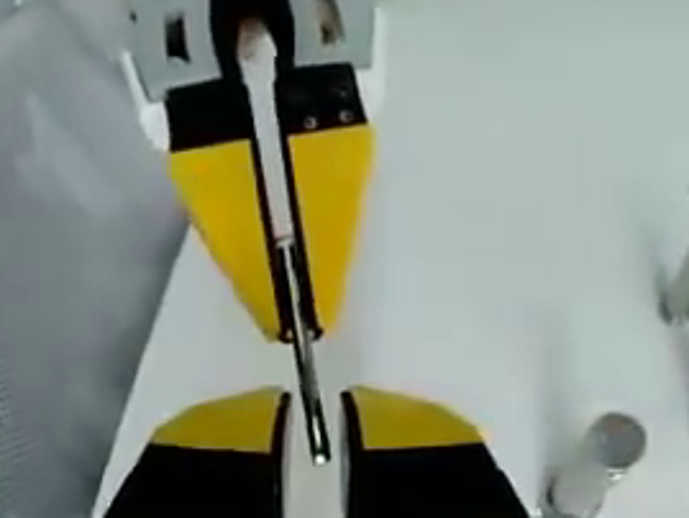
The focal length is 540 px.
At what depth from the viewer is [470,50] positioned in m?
0.43

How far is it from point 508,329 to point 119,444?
19.2 cm

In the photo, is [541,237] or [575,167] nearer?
[541,237]

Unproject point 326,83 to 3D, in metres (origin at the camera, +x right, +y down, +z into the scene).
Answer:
(-0.004, -0.046, 0.139)

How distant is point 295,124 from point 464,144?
0.768 ft

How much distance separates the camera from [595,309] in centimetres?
25.0

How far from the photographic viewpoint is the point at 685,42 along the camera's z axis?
0.39m

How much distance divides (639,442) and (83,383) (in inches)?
11.15

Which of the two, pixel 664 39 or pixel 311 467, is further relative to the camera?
pixel 664 39

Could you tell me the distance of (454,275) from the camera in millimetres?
280

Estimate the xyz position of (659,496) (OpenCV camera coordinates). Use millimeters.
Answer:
(130, 104, 183)

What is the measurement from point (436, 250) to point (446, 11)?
307 millimetres

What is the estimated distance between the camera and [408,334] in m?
0.26

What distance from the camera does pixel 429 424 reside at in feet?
0.33

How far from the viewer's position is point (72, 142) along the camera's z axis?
29.4 cm

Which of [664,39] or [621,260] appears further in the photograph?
[664,39]

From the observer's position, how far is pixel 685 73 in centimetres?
36.1

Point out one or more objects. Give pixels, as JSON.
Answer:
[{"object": "cotter pin", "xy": [308, 383]}]
